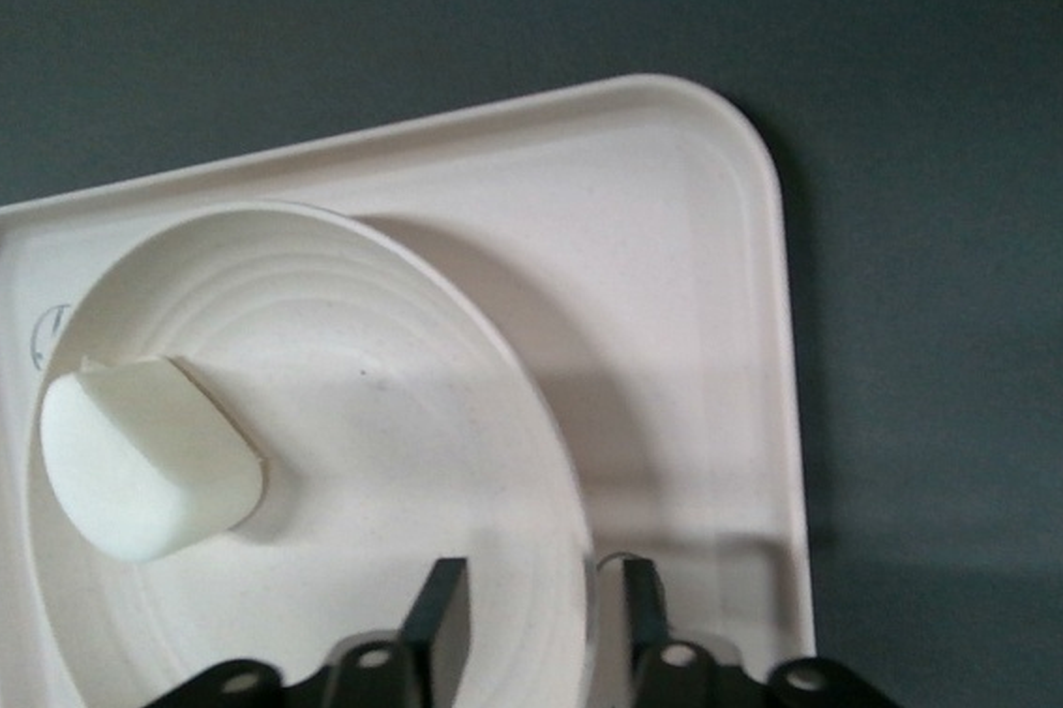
Query: What's the camera depth reading for the bun seen at (149,463)? No need to be exact.
Result: Estimated at 0.19 meters.
Query: how wide the bun seen at (149,463) is? No need to be exact.
Result: roughly 0.06 meters
Query: Please give distance of the plate seen at (385,446) from the bun seen at (149,463). No need to be exact.
Result: Around 0.06 meters.
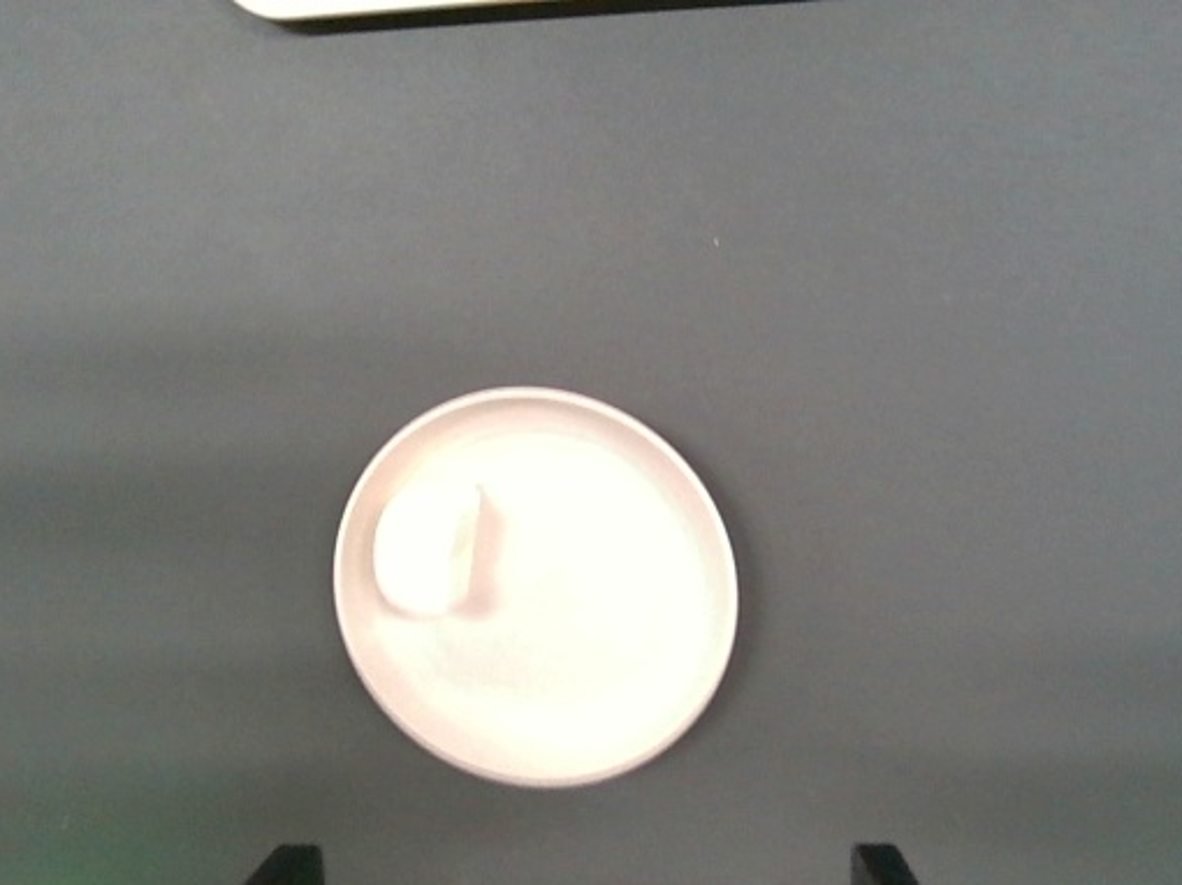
Query: What's the camera depth reading for the plate seen at (580,675)? No need to be exact.
Result: Estimated at 0.45 meters.
Query: how wide the plate seen at (580,675) is? No need to be exact.
Result: roughly 0.20 meters
